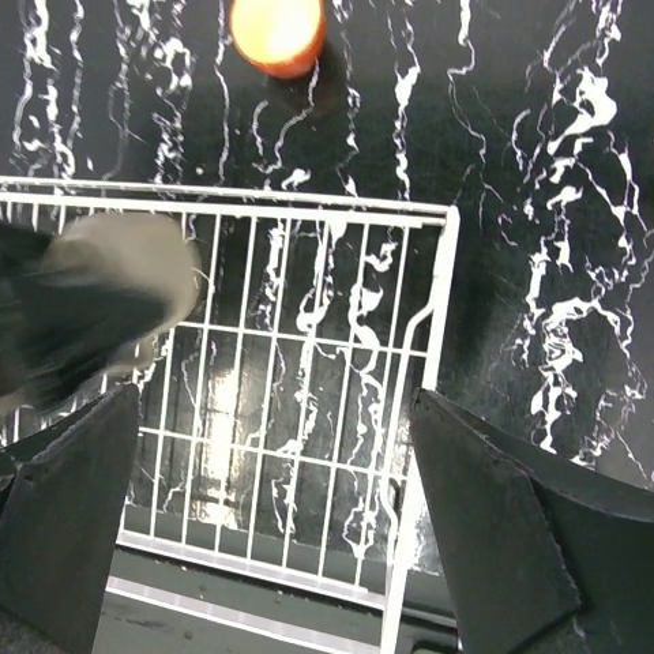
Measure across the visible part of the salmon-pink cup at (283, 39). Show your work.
Real size ≈ 6.1 cm
Edge pixels: (233, 39), (323, 39)
Size in pixels = 323 - 233 = 90 px
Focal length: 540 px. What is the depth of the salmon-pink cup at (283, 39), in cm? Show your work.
Distance = focal length * real size / size in pixels = 540 * 6.1 / 90 = 36.6 cm
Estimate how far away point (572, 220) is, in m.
0.361
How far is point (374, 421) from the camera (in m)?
0.405
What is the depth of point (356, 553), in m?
0.414
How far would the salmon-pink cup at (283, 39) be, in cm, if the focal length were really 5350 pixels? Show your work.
Distance = focal length * real size / size in pixels = 5350 * 6.1 / 90 = 362.6 cm
